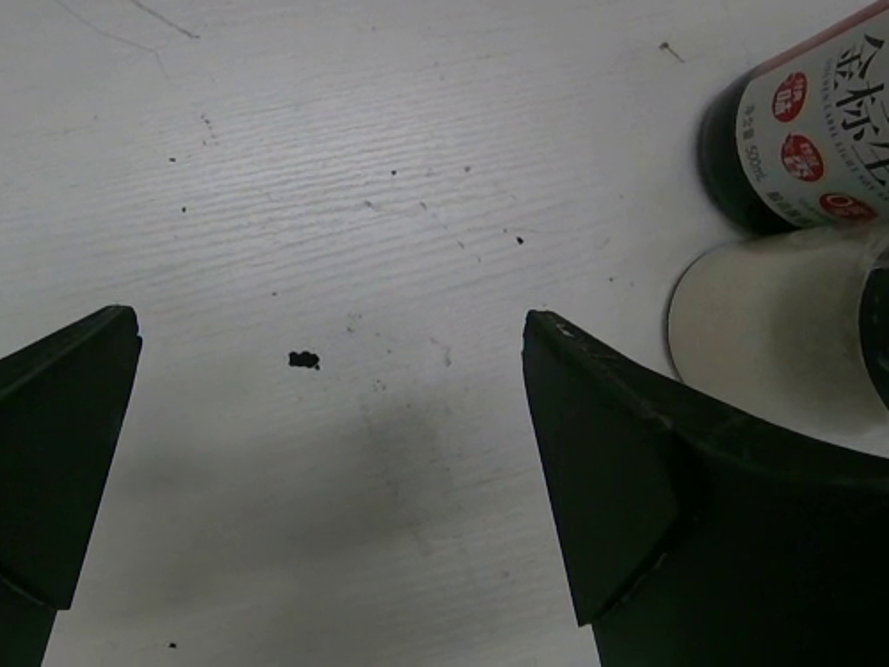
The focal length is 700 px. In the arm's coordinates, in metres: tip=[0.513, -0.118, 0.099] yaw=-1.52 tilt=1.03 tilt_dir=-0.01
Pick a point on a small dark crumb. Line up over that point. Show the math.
Small dark crumb: pixel (306, 360)
Going straight down, the gripper lands at: (312, 332)
Offset right in the picture: about -0.002 m
Offset up in the picture: about -0.009 m
Picture right, in the arm's axes = (cos(yaw), sin(yaw)) = (cos(-1.52), sin(-1.52)) = (0.051, -0.999)
Picture up, in the arm's axes = (-sin(yaw), cos(yaw)) = (0.999, 0.051)
Move = offset right * picture right + offset up * picture up = -0.002 * (0.051, -0.999) + (-0.009) * (0.999, 0.051) = (-0.009, 0.002) m
Target = tip + move = (0.513, -0.118) + (-0.009, 0.002) = (0.504, -0.116) m
Distance to move = sqrt((-0.009)^2 + 0.002^2) = 0.009 m
Already lined up (within 0.02 m)? 0.009 < 0.02, so yes
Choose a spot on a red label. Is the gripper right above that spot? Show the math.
Red label: pixel (788, 98)
Going straight down, the gripper lands at: (312, 332)
Offset right in the picture: about 0.137 m
Offset up in the picture: about 0.066 m
Picture right, in the arm's axes = (cos(yaw), sin(yaw)) = (cos(-1.52), sin(-1.52)) = (0.051, -0.999)
Picture up, in the arm's axes = (-sin(yaw), cos(yaw)) = (0.999, 0.051)
Move = offset right * picture right + offset up * picture up = 0.137 * (0.051, -0.999) + 0.066 * (0.999, 0.051) = (0.073, -0.133) m
Target = tip + move = (0.513, -0.118) + (0.073, -0.133) = (0.586, -0.251) m
Distance to move = sqrt(0.073^2 + (-0.133)^2) = 0.152 m
Lined up (within 0.02 m)? 0.152 >= 0.02, so no
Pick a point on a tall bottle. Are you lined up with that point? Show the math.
Tall bottle: pixel (820, 137)
Going straight down, the gripper lands at: (312, 332)
Offset right in the picture: about 0.138 m
Offset up in the picture: about 0.052 m
Picture right, in the arm's axes = (cos(yaw), sin(yaw)) = (cos(-1.52), sin(-1.52)) = (0.051, -0.999)
Picture up, in the arm's axes = (-sin(yaw), cos(yaw)) = (0.999, 0.051)
Move = offset right * picture right + offset up * picture up = 0.138 * (0.051, -0.999) + 0.052 * (0.999, 0.051) = (0.059, -0.135) m
Target = tip + move = (0.513, -0.118) + (0.059, -0.135) = (0.572, -0.253) m
Distance to move = sqrt(0.059^2 + (-0.135)^2) = 0.147 m
Lined up (within 0.02 m)? 0.147 >= 0.02, so no
